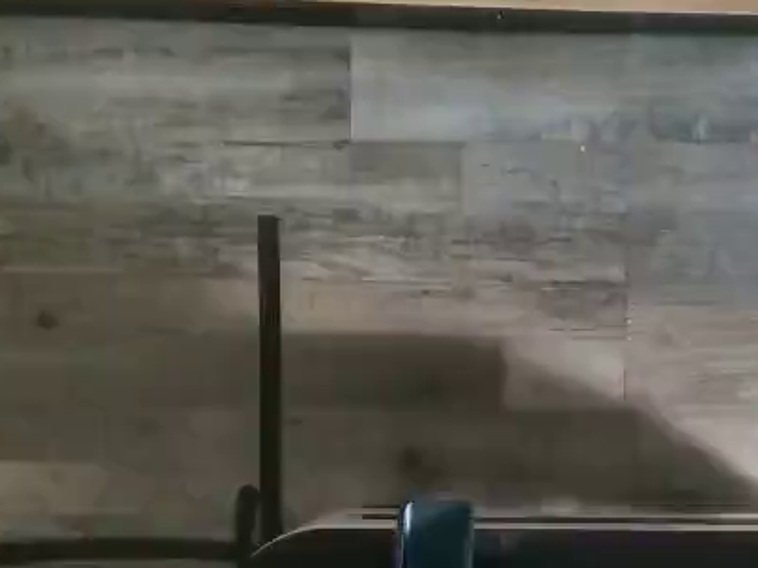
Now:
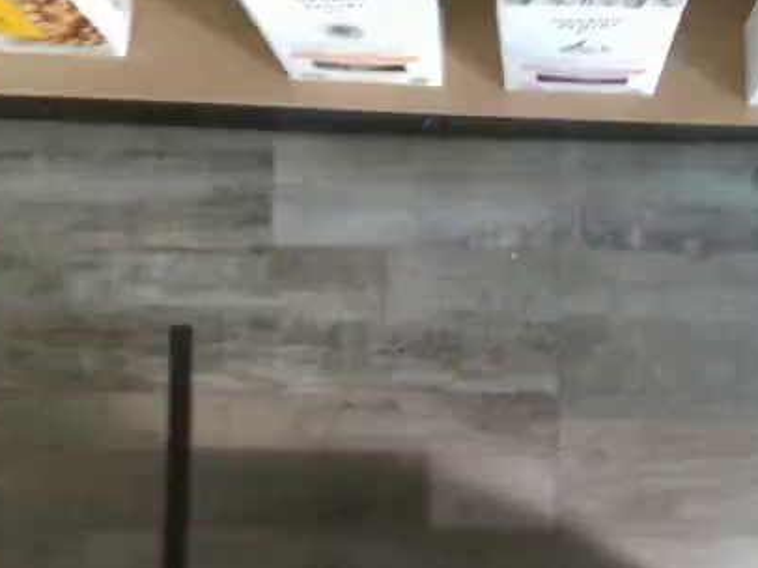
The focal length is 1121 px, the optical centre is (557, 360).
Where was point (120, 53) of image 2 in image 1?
out of view
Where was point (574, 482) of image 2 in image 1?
[641, 366]
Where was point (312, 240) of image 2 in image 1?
[391, 133]
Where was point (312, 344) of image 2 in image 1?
[392, 235]
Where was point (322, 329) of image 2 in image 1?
[400, 221]
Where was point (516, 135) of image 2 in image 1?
[586, 28]
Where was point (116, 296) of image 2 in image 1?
[208, 188]
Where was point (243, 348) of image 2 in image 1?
[327, 238]
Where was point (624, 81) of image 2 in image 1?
out of view
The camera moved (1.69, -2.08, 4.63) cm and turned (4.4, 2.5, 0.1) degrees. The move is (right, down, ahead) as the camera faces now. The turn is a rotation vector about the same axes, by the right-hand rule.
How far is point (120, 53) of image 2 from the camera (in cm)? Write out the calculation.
Same point in image 1: out of view, so can't triangulate
Estimated depth ≈ 89.3 cm
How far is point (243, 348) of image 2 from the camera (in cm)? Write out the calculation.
Same point in image 1: (327, 238)
Lens distortion: small
With the camera's turn undone = (327, 238) rotated by (-4.4, -2.5, -0.1) degrees = (277, 324)
Shift in x = 277 − 243 = 34 px
Pixels from centre = 277 − 557 = -280 px
Depth = (focal length × move right − pixels from centre × move ahead) ÷ shift = (1121 × 1.69 − (-280) × 4.63) ÷ 34 = (1894.49 − (-1296.4)) ÷ 34 = 3190.89 ÷ 34 = 93.8 cm
